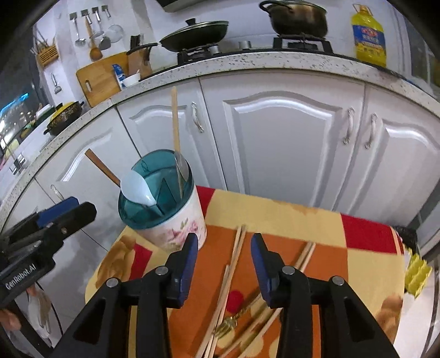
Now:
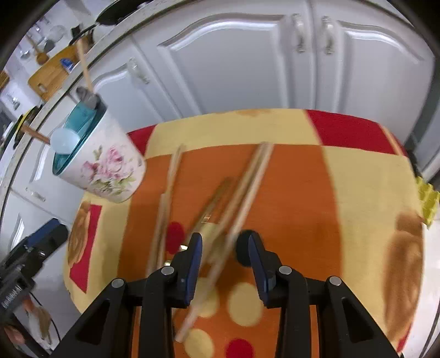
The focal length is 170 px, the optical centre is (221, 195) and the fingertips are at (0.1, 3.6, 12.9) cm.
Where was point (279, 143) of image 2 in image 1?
[319, 242]
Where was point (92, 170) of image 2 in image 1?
[173, 235]
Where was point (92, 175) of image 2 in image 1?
[171, 238]
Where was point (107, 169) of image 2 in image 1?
[185, 236]
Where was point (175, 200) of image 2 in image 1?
[236, 272]
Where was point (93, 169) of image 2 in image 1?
[174, 235]
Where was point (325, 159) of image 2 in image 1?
[347, 259]
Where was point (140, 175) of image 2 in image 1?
[203, 241]
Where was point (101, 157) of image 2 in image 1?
[184, 227]
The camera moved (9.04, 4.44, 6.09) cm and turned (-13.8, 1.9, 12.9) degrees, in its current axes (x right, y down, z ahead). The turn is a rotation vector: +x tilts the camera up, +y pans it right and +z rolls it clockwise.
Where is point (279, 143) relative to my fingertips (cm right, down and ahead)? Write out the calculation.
Match in image 1: (319, 242)
Lens distortion: too large to triangulate
Depth ≈ 18.8 cm
Right of the camera ≈ 6.9 cm
Down from the camera ≈ -6.2 cm
Offset = (right, down, depth) − fingertips = (6.9, -6.2, 18.8) − (0.1, 3.6, 12.9) = (6.8, -9.8, 5.9) cm
Is that point where the fingertips would close? no
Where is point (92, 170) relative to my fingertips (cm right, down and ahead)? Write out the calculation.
Match in image 1: (173, 235)
Lens distortion: too large to triangulate
Depth ≈ 15.7 cm
Right of the camera ≈ -15.3 cm
Down from the camera ≈ -3.0 cm
Offset = (right, down, depth) − fingertips = (-15.3, -3.0, 15.7) − (0.1, 3.6, 12.9) = (-15.4, -6.6, 2.8) cm
Is that point where the fingertips would close? no
